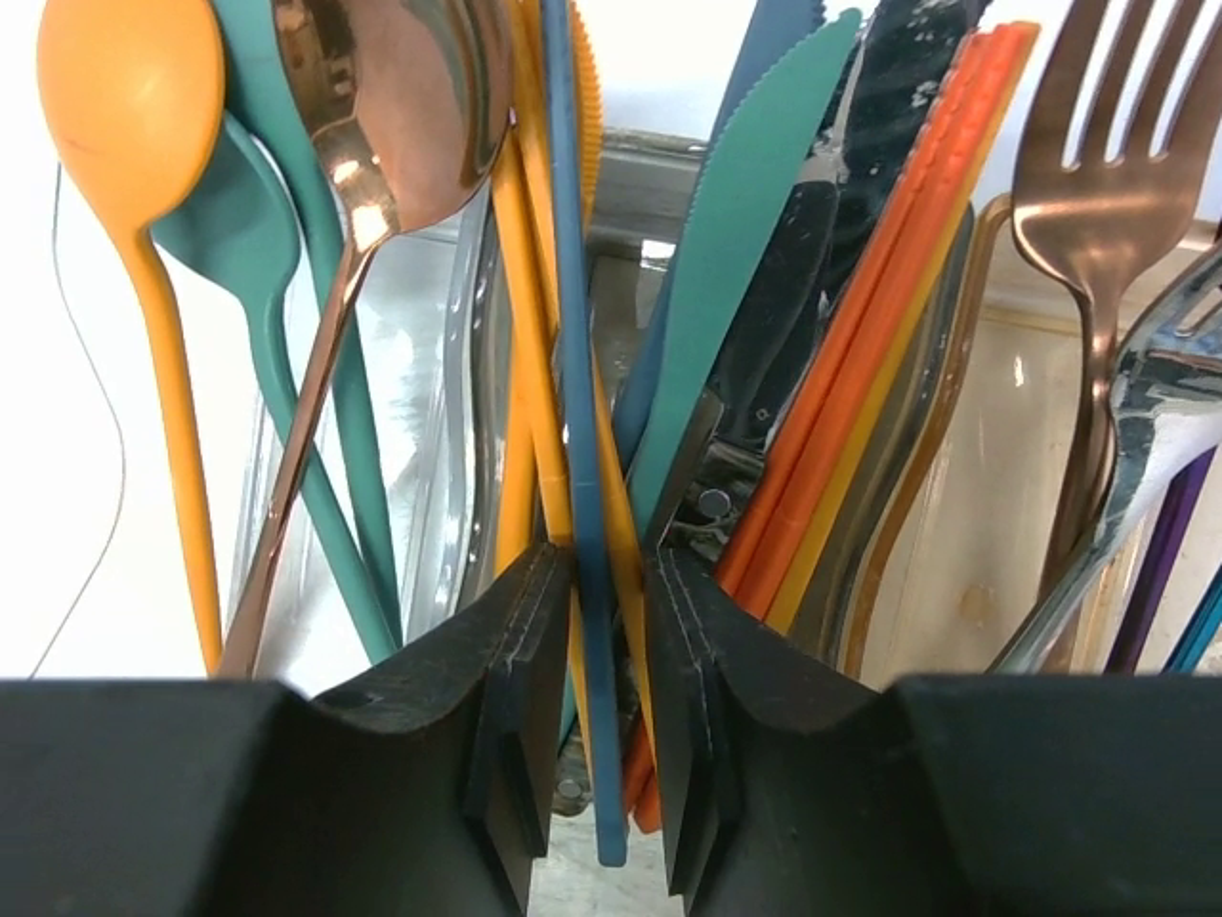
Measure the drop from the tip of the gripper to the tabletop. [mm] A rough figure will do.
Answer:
48 mm
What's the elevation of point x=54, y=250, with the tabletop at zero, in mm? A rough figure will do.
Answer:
0 mm
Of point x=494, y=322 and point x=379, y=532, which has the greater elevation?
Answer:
point x=494, y=322
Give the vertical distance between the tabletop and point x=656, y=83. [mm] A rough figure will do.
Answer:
0 mm
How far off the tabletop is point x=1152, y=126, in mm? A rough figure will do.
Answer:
76 mm
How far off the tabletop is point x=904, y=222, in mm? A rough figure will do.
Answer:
69 mm
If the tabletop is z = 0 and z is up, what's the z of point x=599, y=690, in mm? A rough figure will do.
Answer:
50 mm
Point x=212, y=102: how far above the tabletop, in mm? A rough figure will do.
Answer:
79 mm
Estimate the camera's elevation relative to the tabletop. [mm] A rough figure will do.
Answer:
195 mm
